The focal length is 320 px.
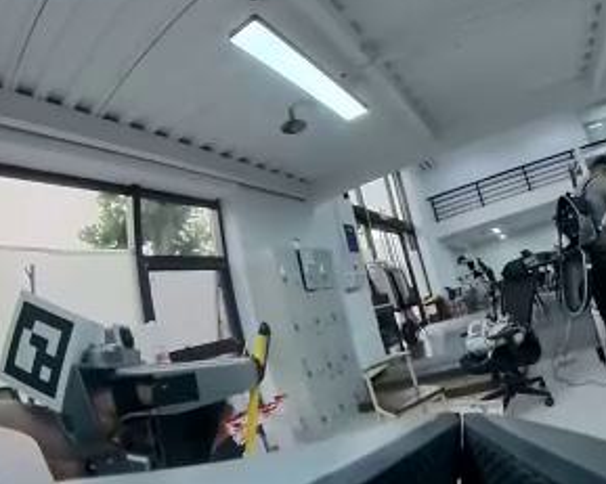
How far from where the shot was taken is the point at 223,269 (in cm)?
375.7

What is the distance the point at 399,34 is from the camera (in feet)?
7.134

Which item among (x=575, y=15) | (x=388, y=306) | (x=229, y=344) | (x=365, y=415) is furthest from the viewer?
(x=388, y=306)

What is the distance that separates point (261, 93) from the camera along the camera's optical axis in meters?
2.791

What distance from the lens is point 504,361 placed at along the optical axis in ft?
5.857

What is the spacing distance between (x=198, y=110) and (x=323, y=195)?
210.4 cm

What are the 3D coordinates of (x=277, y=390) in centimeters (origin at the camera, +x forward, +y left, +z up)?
(322.9, 33.3, -148.4)

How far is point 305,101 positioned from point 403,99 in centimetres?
89.6

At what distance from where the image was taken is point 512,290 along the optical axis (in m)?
2.049

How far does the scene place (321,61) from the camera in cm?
245.4

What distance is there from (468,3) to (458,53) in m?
0.557

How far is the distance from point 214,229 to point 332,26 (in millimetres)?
2589

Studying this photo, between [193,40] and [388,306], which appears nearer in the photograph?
[193,40]

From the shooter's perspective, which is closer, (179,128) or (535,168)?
(179,128)

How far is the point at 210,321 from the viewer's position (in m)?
3.566

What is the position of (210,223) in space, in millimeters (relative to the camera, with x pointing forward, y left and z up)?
(3909, 1051, 214)

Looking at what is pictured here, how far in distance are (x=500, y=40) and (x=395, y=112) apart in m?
1.293

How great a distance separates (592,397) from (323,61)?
10.650 feet

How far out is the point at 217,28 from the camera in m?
2.075

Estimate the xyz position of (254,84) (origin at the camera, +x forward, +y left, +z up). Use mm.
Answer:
(2680, 461, 1269)

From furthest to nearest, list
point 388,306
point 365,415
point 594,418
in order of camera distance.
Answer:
1. point 388,306
2. point 365,415
3. point 594,418

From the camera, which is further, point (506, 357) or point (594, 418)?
point (506, 357)

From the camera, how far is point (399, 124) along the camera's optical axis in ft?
11.225
